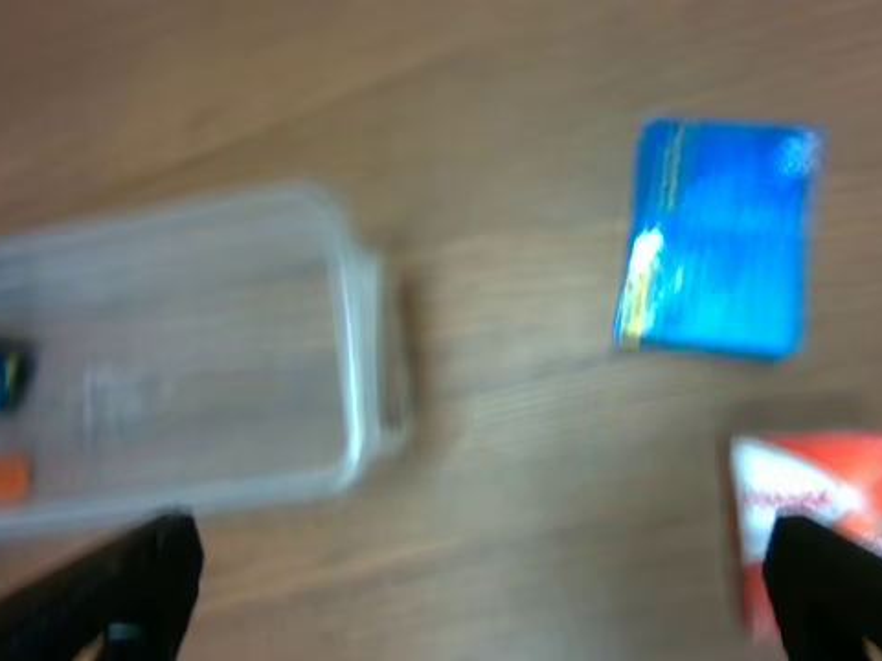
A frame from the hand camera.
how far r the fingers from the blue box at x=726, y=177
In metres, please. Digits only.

0.255

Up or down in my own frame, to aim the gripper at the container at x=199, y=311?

down

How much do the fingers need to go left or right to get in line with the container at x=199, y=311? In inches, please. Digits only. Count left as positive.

+6.7

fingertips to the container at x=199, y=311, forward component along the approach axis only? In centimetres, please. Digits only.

26.5

